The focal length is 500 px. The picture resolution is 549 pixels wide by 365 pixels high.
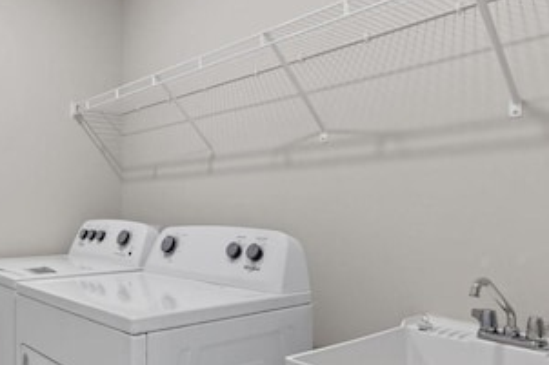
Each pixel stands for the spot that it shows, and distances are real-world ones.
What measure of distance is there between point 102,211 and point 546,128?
2061 millimetres

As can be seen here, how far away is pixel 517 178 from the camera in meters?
1.41

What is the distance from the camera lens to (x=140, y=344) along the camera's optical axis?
43.5 inches

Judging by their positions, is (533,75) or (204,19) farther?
(204,19)

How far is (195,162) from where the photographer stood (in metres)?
2.28

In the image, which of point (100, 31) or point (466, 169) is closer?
point (466, 169)

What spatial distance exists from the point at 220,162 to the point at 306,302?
0.82m

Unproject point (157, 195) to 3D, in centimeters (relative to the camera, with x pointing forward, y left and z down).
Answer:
(247, 60, 7)

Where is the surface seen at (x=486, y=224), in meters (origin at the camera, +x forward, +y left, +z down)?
(1.45, -0.54, 0.12)

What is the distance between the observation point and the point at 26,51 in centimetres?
238

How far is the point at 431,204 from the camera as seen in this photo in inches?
60.9

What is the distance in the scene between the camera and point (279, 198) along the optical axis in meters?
1.92

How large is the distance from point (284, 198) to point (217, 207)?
38cm

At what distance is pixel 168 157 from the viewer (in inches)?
95.8

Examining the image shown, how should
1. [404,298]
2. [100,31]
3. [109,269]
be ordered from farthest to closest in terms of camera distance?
[100,31] → [109,269] → [404,298]

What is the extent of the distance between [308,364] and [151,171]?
5.50 feet

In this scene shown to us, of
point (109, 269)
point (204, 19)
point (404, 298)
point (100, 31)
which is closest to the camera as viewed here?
point (404, 298)

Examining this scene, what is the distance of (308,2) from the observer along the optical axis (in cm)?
187

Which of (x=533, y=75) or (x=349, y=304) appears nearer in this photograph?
(x=533, y=75)

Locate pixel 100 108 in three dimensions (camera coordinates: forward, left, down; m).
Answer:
(2.57, 0.93, -0.40)

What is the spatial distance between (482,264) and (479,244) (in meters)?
0.05

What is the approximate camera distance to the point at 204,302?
4.39 feet

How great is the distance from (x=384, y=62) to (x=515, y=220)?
1.97ft
